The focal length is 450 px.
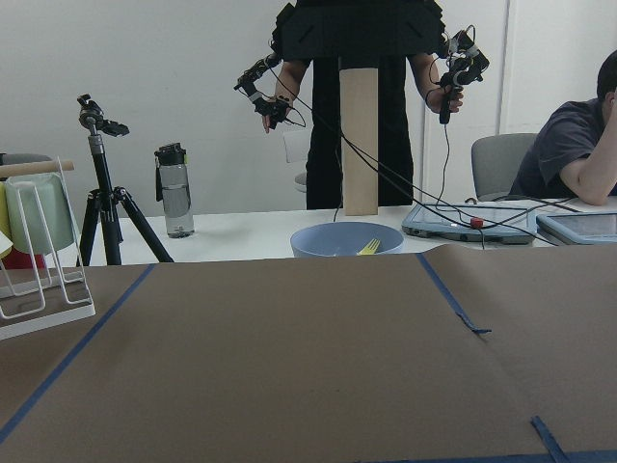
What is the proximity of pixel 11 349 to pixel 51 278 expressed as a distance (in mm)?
162

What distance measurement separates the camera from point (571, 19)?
2352 mm

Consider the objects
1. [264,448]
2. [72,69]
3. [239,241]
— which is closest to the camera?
[264,448]

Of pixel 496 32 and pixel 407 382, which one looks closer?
pixel 407 382

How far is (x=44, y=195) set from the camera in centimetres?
51.1

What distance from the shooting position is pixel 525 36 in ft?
7.754

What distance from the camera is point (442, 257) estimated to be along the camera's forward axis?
2.101ft

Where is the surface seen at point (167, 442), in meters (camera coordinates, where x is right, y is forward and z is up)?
(-0.104, 0.327, -0.152)

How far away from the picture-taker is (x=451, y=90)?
1.336 m

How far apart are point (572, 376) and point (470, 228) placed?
65.8 cm

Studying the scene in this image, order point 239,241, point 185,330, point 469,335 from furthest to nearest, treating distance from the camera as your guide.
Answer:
point 239,241 → point 185,330 → point 469,335

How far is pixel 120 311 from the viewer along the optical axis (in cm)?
53.2

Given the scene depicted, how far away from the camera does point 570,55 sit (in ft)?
7.897

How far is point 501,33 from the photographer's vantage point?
2355 mm

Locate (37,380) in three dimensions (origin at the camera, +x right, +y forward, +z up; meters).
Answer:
(-0.248, 0.407, -0.133)

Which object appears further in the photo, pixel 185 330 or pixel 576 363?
pixel 185 330

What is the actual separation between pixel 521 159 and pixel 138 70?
1.890 metres

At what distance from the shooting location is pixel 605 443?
1.009 feet

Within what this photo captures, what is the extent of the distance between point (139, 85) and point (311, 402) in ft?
7.664

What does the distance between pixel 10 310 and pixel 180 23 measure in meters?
2.096

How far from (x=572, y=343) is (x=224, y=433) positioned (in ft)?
1.082

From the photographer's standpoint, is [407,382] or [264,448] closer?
[264,448]

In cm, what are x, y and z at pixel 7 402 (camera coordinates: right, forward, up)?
(-25.6, 37.7, -14.3)
